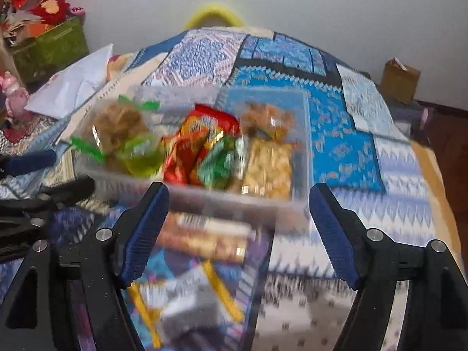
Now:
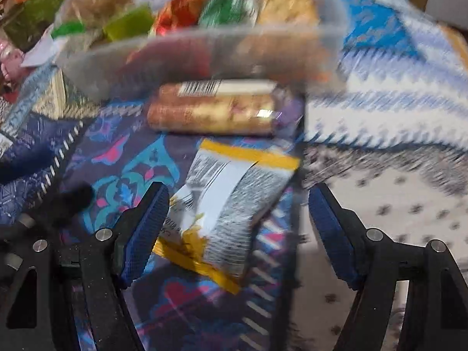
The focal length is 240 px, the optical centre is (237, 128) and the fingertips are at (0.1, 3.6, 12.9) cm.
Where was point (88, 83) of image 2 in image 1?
[99, 185]
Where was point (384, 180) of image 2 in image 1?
[321, 303]
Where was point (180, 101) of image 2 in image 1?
[179, 231]
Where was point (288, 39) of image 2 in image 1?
[263, 208]
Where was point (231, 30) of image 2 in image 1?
[221, 196]
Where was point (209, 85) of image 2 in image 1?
[201, 220]
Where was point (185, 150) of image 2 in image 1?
[180, 265]
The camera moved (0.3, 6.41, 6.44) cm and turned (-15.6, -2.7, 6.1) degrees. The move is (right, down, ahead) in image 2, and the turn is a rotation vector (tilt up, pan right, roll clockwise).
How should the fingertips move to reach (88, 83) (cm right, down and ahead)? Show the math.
Match in image 1: (99, 185)
Lens distortion: too large to triangulate
Depth ~ 20.5 cm
Right of the camera ~ -15.1 cm
Down from the camera ~ -4.5 cm
From the fingertips = (right, down, depth) - fingertips = (-15.1, -4.5, 20.5) - (0.1, 3.6, 12.9) = (-15.2, -8.1, 7.6) cm
If I closed now, would that point be between the fingertips? no
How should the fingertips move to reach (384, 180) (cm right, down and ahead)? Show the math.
Match in image 1: (321, 303)
Lens distortion: too large to triangulate
Depth ~ 12.4 cm
Right of the camera ~ 9.0 cm
Down from the camera ~ 3.2 cm
From the fingertips = (right, down, depth) - fingertips = (9.0, 3.2, 12.4) - (0.1, 3.6, 12.9) = (8.9, -0.4, -0.5) cm
If I closed now, would that point be between the fingertips? no
